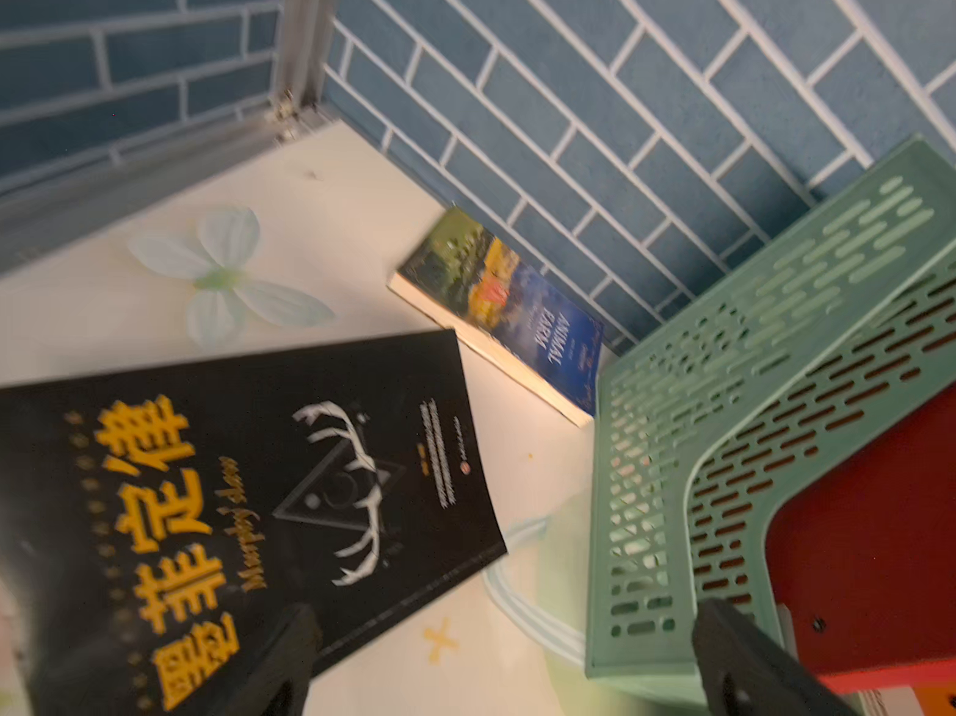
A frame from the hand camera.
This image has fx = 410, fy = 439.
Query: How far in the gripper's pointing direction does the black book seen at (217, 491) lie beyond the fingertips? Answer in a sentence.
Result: For the fingertips to be even with the black book seen at (217, 491), the arm must advance 7.9 centimetres.
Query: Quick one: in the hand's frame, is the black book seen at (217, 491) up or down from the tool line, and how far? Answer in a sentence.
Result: The up/down offset of the black book seen at (217, 491) from the tool axis, in the end effector's frame, is 3.8 centimetres down.
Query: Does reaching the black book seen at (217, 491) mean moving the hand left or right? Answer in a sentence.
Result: With the gripper as reference, the black book seen at (217, 491) sits to the left.
